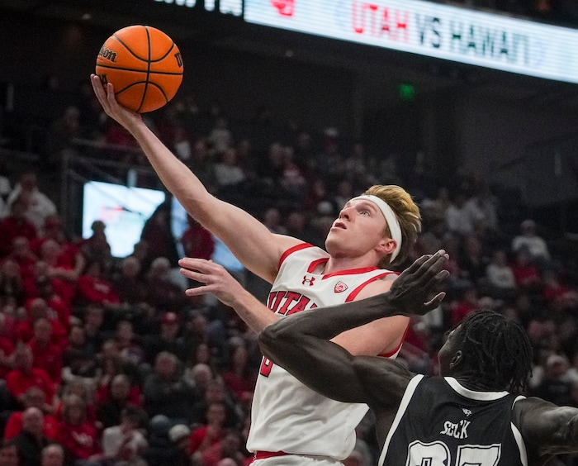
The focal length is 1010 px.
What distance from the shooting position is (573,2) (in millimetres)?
17719

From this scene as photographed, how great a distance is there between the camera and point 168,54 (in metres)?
4.38

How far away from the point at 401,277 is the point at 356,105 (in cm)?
1703

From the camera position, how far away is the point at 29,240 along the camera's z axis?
1040cm

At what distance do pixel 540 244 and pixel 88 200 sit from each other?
720 cm

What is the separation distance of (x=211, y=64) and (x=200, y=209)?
1433 cm

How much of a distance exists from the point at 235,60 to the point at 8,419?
1155 cm

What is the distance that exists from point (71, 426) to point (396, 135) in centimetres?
1342

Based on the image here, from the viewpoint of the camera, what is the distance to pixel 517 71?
51.3 ft

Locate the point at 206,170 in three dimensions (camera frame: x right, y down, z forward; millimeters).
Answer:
(-1078, -818, 13219)

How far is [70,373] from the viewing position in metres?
8.93

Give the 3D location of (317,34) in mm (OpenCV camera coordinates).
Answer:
(393, -2743, 13914)

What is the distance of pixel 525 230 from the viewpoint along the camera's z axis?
51.2ft

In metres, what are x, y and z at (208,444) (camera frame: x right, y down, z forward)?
(-0.67, 1.75, 8.34)

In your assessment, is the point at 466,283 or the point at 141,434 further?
the point at 466,283

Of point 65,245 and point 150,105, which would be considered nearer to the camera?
point 150,105

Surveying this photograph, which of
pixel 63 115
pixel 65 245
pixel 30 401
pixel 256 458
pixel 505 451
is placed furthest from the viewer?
pixel 63 115

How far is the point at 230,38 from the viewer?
17594 mm

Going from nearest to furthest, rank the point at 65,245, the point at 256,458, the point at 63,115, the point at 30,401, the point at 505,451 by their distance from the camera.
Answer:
the point at 505,451, the point at 256,458, the point at 30,401, the point at 65,245, the point at 63,115

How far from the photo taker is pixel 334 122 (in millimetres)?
19469

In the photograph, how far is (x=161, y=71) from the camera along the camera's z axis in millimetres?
4281

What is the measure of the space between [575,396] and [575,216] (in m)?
7.96
